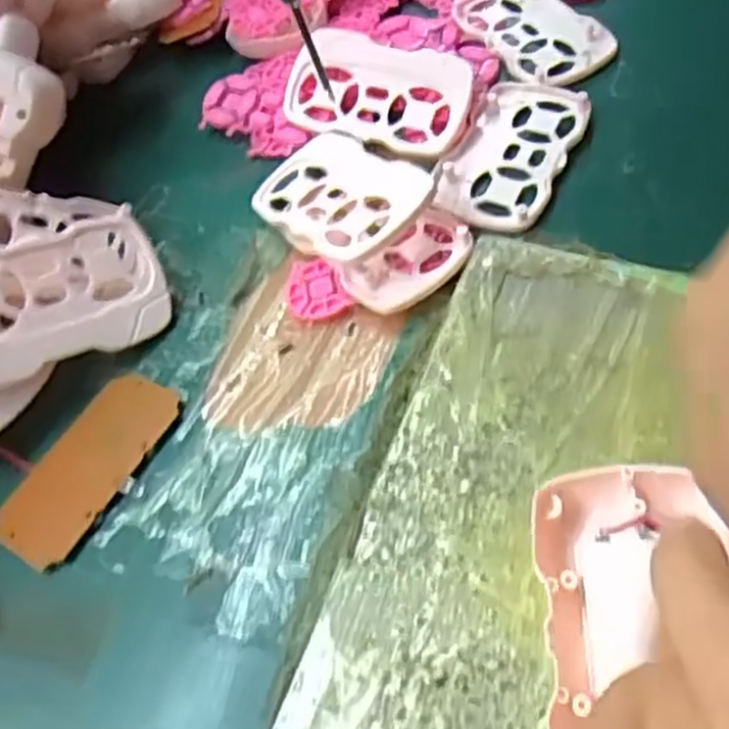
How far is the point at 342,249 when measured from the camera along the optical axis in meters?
0.313

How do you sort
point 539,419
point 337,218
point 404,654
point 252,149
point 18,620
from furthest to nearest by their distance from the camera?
point 252,149 > point 337,218 > point 18,620 > point 539,419 > point 404,654

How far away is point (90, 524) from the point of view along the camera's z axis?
0.301 metres

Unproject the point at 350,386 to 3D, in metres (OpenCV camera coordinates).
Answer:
(-0.005, 0.008, 0.311)

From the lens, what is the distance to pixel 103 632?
284mm

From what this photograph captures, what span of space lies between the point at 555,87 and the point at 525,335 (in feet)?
0.513

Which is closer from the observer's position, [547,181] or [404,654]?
[404,654]

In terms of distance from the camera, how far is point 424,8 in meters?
0.419

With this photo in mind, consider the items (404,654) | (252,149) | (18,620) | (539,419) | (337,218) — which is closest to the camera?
(404,654)

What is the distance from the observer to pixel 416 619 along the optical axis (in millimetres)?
238

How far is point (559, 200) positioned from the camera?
13.16 inches

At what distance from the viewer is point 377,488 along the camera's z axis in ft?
0.855

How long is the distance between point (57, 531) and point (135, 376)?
64 millimetres

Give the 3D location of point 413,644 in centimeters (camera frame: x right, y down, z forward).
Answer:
(1.5, 7.9, 23.5)

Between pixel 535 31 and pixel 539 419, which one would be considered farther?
pixel 535 31

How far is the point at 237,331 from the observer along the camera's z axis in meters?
0.334

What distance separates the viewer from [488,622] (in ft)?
0.765

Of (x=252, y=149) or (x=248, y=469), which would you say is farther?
(x=252, y=149)

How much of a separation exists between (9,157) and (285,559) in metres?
0.210

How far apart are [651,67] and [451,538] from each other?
26.1 cm

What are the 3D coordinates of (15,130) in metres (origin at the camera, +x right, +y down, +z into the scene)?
(-0.149, -0.101, 0.337)

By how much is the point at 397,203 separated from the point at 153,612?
0.174 meters

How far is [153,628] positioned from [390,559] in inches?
3.48
